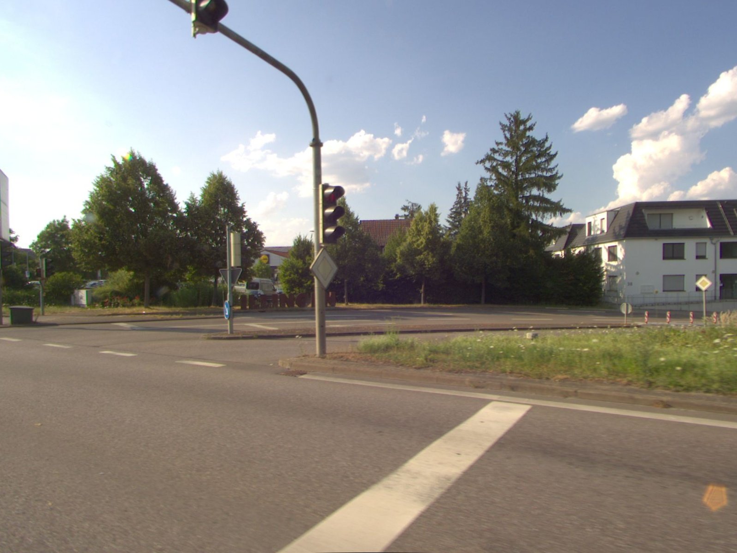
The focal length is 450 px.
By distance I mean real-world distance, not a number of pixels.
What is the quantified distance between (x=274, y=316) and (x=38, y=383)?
18.0 metres

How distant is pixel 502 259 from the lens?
37577 mm

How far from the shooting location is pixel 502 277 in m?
37.9

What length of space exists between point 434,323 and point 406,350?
15461 mm

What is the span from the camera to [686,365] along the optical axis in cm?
645

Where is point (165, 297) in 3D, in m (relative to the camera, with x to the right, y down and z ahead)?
(-17.41, 1.73, 38.75)

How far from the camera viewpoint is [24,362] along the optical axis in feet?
31.7

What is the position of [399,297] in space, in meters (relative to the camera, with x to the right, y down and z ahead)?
(2.83, 1.87, 41.22)

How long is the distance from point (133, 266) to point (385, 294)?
20.5 m

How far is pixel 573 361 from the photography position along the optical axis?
23.7 ft

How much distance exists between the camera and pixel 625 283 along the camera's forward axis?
4297cm

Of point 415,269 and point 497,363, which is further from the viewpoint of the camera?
point 415,269

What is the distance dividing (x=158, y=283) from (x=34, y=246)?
18.3 metres

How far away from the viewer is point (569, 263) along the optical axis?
41469 mm

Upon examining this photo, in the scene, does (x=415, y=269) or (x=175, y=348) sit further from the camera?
(x=415, y=269)

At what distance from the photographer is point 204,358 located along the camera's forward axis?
396 inches

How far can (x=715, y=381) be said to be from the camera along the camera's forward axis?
19.1 ft

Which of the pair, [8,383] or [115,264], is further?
[115,264]

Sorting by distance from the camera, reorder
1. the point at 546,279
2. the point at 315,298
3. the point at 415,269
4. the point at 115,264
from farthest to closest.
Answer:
the point at 546,279
the point at 415,269
the point at 315,298
the point at 115,264

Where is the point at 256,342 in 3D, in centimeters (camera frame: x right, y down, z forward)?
(-339, 193, 1364)

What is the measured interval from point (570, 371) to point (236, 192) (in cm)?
2987

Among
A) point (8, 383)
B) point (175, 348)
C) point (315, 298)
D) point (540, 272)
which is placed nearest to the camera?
point (8, 383)

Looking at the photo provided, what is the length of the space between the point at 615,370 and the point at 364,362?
160 inches
